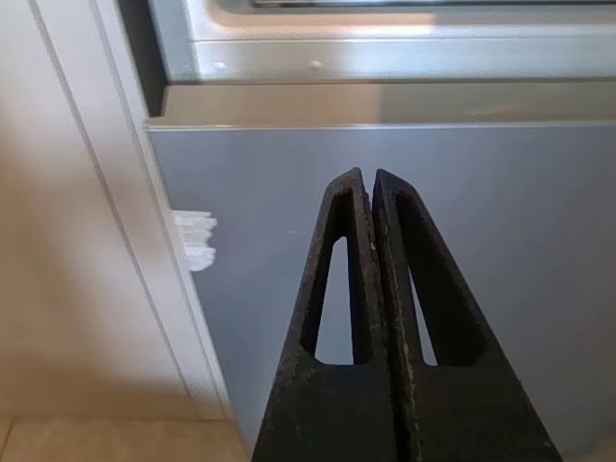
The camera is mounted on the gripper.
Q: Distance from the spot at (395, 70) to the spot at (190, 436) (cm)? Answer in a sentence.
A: I get 86.1 centimetres.
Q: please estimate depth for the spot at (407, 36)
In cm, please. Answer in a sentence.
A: The camera is 48.2 centimetres from the spot at (407, 36).
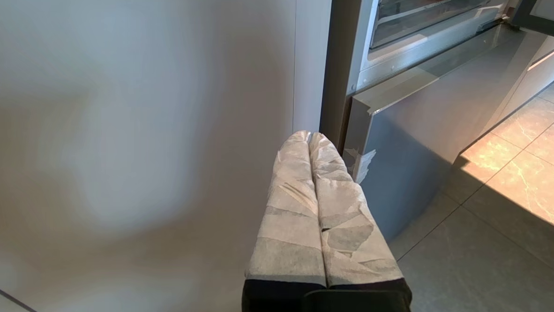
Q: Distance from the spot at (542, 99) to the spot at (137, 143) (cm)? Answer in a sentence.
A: I get 230.3 centimetres.
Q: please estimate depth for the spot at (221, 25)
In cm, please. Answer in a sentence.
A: The camera is 34.4 centimetres from the spot at (221, 25).
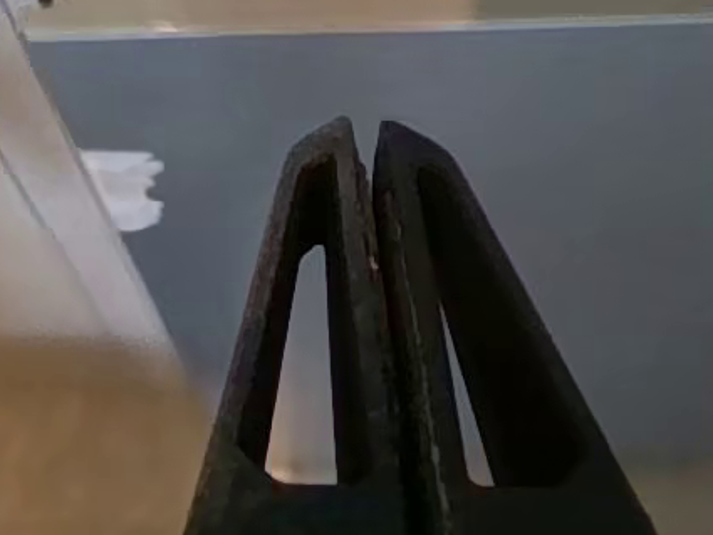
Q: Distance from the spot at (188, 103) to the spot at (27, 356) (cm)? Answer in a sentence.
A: I get 64.8 centimetres.
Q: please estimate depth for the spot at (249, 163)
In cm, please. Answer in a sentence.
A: The camera is 54.5 centimetres from the spot at (249, 163).
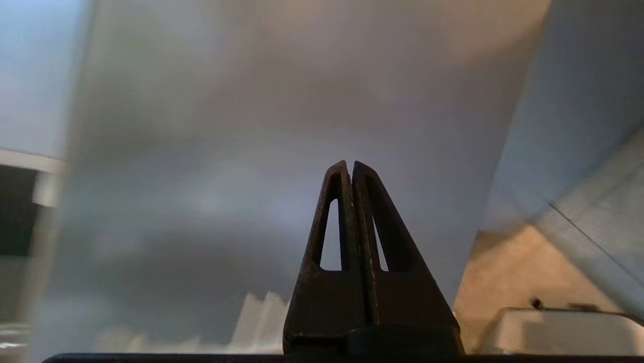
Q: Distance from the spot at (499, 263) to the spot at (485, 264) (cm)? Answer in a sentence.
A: I get 4.3 centimetres.
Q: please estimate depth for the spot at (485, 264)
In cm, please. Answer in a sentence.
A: The camera is 111.7 centimetres from the spot at (485, 264).
